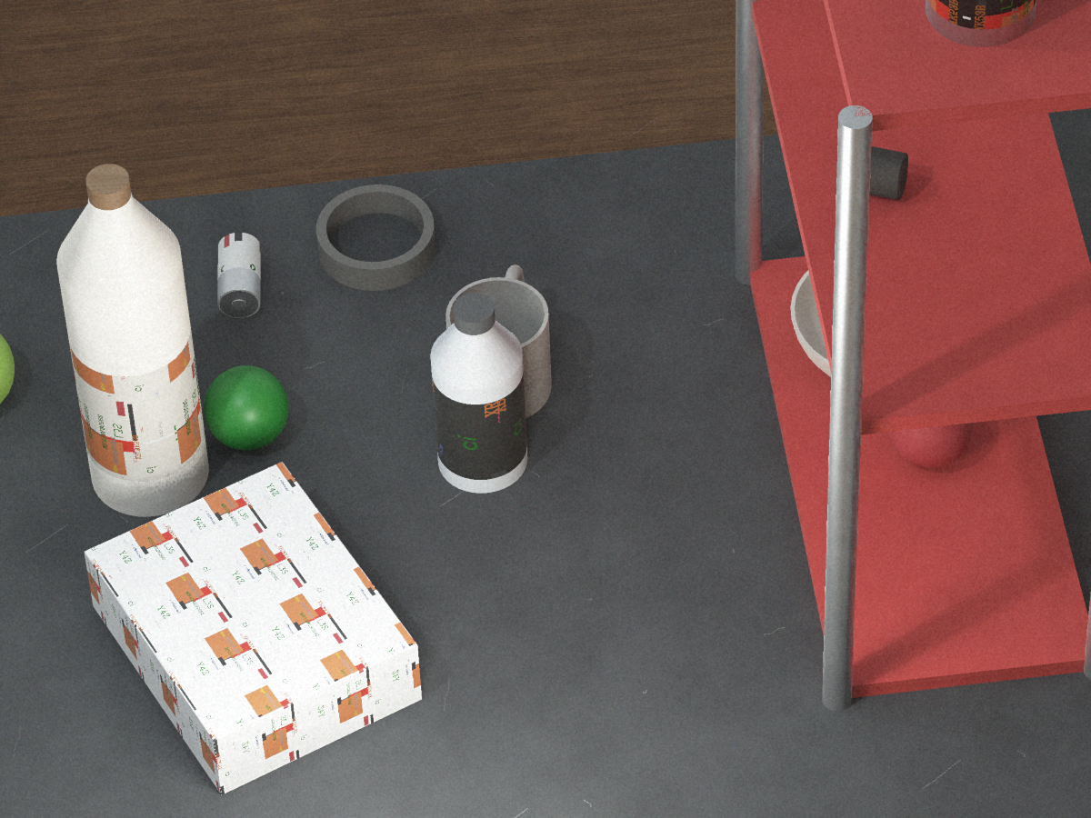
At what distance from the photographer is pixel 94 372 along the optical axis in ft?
10.427

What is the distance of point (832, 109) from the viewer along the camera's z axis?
3.130 m

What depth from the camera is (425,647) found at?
3.197m

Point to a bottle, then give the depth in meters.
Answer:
(479, 399), 3.215 meters

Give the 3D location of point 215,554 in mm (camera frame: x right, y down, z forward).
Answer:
(-236, 105, 3177)

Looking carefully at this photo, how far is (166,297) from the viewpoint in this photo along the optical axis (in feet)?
10.283

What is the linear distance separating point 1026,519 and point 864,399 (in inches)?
13.35

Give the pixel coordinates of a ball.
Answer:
(245, 407)

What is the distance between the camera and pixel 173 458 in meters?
3.249

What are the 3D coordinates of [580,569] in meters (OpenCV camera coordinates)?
(0.026, 0.117, 3.241)

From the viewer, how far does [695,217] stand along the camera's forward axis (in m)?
3.476

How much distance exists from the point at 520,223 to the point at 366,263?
135mm

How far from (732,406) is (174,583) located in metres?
0.462

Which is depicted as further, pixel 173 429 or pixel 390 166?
pixel 390 166

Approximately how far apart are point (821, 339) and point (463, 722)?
43.3 cm

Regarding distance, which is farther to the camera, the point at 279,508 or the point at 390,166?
the point at 390,166

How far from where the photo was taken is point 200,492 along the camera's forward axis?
3302mm

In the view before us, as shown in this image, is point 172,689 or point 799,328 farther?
point 799,328

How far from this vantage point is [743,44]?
127.48 inches
